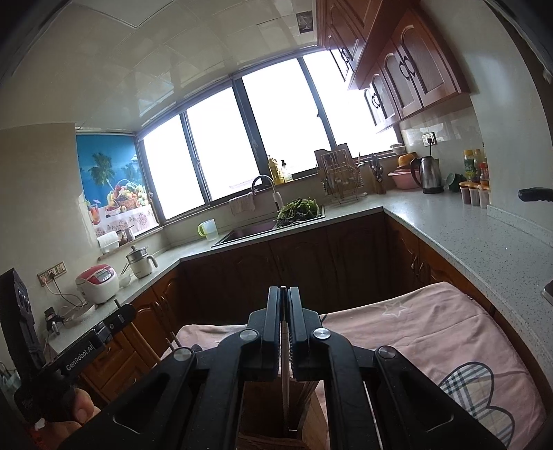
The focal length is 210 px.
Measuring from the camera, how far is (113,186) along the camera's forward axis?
156.9cm

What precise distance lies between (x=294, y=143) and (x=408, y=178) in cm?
103.0

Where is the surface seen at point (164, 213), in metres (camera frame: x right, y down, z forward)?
(-1.364, -0.287, 2.217)

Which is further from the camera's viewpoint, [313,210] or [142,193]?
[142,193]

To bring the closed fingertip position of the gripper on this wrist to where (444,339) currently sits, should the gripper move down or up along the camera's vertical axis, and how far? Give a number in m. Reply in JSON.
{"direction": "down", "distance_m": 0.153}

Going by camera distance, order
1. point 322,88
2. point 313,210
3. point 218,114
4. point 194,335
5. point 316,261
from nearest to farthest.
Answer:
1. point 194,335
2. point 316,261
3. point 313,210
4. point 322,88
5. point 218,114

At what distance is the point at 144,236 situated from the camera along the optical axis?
1774 mm

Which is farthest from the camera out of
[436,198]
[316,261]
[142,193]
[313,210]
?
[142,193]

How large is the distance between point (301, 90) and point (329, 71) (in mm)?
352

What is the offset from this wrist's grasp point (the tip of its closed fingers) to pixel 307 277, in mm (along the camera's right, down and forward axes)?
(168, 215, 1200)

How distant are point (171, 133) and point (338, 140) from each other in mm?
1756

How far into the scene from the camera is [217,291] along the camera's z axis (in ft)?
4.84

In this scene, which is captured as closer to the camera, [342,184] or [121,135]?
[342,184]

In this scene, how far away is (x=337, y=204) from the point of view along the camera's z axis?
1.51 m

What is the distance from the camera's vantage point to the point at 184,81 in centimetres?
143.0

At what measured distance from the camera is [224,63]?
4.551 ft

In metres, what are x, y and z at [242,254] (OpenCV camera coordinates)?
(-0.248, 0.110, 1.347)

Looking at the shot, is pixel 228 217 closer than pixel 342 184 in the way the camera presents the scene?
No

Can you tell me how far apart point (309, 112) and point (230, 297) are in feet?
5.58

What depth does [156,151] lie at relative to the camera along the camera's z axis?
200.7cm

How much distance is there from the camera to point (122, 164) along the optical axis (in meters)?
1.71

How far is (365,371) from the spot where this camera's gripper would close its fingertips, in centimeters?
7.6

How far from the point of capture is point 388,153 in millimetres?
1542

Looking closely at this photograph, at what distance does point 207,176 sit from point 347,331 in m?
2.02

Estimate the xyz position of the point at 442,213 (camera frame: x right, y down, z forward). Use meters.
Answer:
(0.681, -0.104, 0.707)

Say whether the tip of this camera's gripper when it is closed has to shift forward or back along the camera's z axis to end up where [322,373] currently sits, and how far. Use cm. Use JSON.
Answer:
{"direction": "back", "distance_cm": 6.6}

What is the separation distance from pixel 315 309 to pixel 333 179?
92.3 cm
